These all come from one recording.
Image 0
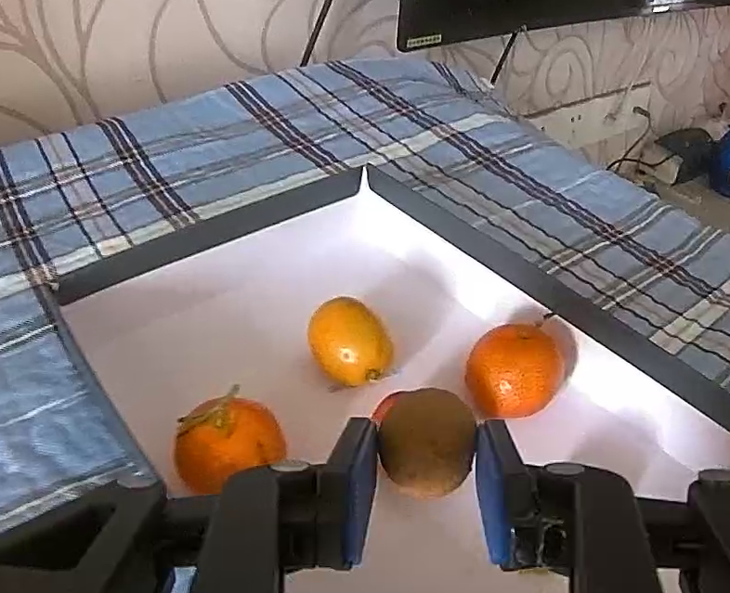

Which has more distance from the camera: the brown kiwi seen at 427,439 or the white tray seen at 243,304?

the white tray

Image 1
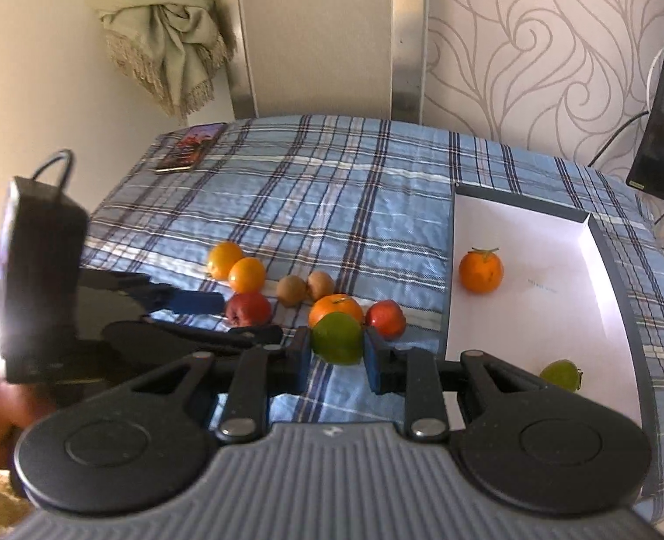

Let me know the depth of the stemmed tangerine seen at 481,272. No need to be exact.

approx. 242 mm

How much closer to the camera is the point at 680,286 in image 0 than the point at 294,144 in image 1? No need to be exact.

113 mm

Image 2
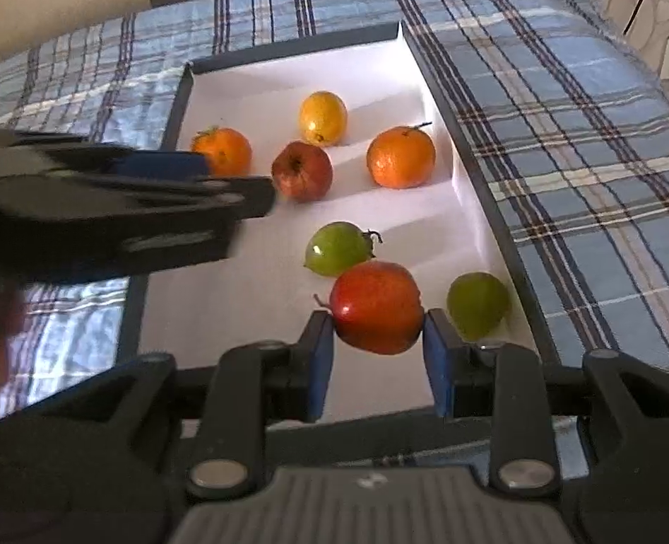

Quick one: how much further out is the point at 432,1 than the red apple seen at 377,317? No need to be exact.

approx. 311 mm

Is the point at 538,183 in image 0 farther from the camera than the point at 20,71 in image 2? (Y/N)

N

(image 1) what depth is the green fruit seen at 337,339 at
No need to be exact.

approx. 137 mm

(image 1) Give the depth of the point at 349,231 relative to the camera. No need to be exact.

approx. 325 mm

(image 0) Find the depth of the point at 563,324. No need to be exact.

approx. 277 mm

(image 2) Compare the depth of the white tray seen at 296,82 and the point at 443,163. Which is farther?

the white tray seen at 296,82

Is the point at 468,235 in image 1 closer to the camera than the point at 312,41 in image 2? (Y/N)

Y

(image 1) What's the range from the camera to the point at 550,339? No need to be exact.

approx. 221 mm

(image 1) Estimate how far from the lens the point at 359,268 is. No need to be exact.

approx. 292 mm

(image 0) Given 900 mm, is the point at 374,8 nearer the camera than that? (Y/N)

Y

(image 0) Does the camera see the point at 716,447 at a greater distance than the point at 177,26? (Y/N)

N

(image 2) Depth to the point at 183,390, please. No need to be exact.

approx. 87 mm

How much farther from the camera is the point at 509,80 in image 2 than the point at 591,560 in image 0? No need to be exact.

280 mm

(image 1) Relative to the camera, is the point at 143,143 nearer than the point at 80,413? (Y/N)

N

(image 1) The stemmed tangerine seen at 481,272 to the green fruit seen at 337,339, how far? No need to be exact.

approx. 161 mm

